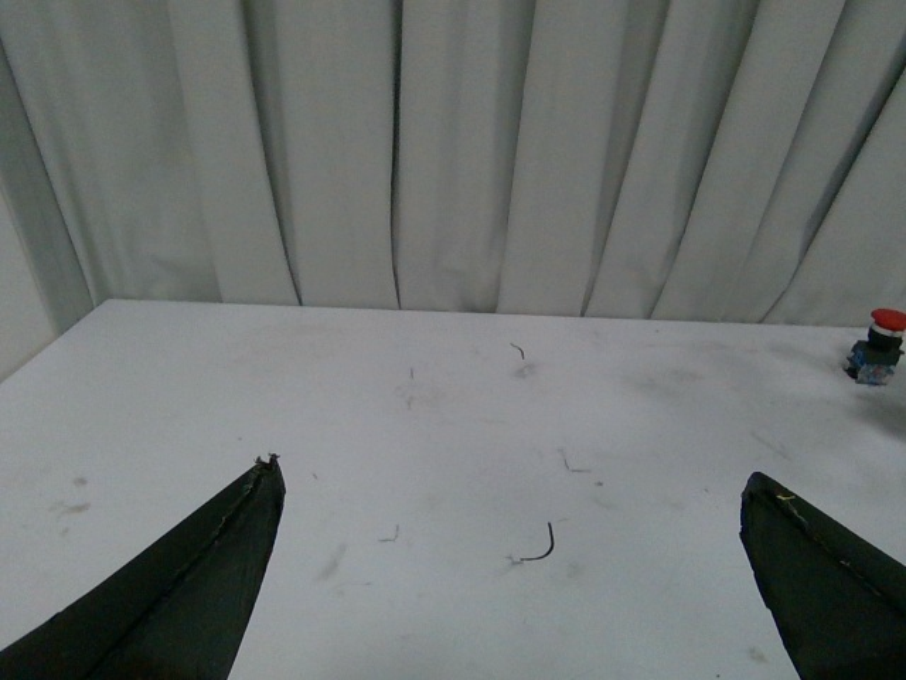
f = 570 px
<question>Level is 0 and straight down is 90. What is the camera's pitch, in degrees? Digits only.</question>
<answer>30</answer>
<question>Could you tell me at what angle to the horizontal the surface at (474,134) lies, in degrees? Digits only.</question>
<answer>84</answer>
